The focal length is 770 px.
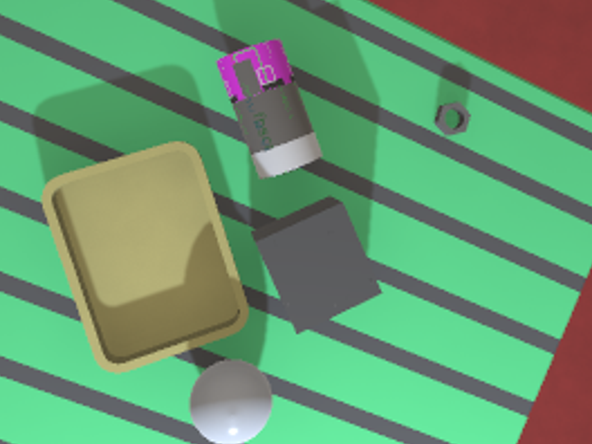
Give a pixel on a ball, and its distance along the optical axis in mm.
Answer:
(229,402), 365 mm

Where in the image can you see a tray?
(146,256)

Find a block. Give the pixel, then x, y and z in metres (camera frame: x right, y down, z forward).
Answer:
[317,263], at (0.010, 0.019, 0.363)

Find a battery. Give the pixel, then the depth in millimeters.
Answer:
(270, 108), 357 millimeters

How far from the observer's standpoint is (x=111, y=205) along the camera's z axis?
38.4 centimetres

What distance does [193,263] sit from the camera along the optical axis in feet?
1.285

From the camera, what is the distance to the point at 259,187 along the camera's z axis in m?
0.394

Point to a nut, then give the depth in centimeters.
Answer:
(460, 113), 39.7 centimeters

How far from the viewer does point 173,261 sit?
390 mm

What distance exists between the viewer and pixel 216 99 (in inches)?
15.22

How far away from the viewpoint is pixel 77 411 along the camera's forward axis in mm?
397
